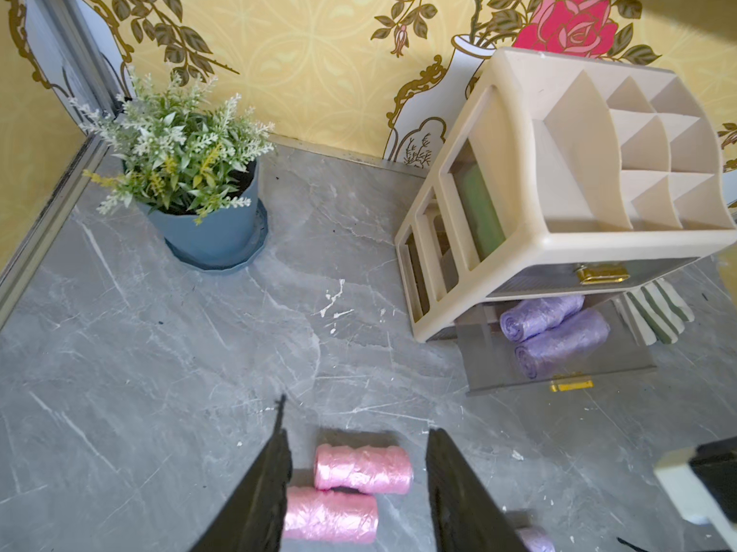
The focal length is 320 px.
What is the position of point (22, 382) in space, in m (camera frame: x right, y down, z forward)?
(-0.359, 0.104, 0.323)

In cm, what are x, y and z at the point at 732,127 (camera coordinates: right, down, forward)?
(56.1, -21.7, 51.5)

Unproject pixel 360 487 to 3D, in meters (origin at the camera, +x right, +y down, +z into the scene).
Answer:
(-0.009, 0.203, 0.340)

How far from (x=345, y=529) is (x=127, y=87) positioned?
657 millimetres

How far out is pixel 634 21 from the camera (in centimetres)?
40.1

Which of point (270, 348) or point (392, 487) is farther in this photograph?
point (270, 348)

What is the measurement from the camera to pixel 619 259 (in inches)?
11.21

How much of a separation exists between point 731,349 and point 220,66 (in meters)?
0.933

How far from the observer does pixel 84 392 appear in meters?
0.333

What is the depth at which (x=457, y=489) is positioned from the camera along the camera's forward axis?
0.239 ft

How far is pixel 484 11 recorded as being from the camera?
39.3 centimetres

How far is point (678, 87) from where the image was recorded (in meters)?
0.308

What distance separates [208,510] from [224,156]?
1.063ft

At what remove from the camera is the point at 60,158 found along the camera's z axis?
1.473 feet

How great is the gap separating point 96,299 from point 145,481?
200mm

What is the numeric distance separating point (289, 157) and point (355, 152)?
0.409 feet

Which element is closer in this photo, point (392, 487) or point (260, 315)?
point (392, 487)

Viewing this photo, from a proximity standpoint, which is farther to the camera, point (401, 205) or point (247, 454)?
point (401, 205)

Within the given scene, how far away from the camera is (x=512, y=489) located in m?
0.399

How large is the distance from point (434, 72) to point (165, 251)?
0.439 metres

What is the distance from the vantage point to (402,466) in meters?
0.349

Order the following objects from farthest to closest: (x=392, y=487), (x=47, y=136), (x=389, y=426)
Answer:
(x=47, y=136), (x=389, y=426), (x=392, y=487)

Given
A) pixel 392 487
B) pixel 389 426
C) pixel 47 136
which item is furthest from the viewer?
pixel 47 136
